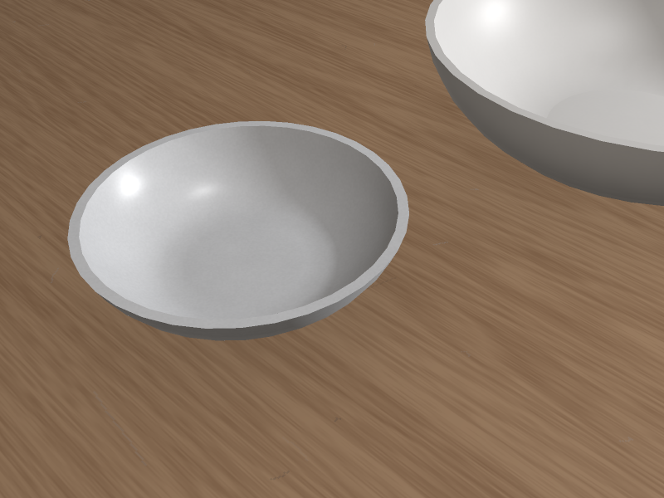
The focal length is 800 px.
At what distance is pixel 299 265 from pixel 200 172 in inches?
1.94

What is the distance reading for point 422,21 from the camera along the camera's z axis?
1.219 ft

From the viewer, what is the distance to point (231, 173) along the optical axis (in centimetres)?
25.9

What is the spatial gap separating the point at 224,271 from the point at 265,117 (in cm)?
9.4

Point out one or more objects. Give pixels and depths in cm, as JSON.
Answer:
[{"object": "bowl", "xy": [239, 229], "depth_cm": 24.8}]

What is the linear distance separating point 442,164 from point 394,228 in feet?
0.234

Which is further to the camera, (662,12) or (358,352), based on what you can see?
(662,12)

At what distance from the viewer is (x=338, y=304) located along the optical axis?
0.644ft

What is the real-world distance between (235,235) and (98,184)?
0.141ft

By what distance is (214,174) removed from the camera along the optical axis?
0.258 meters

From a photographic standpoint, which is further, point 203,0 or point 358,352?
point 203,0

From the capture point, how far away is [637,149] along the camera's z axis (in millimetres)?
209

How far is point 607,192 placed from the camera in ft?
0.771

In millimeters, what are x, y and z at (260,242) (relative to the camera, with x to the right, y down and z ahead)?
(-22, -2, 243)

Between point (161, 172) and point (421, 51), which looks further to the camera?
point (421, 51)

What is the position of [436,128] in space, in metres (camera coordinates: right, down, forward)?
(0.039, -0.045, 0.299)

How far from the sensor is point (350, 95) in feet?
1.047

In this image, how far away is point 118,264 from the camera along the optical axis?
226 millimetres
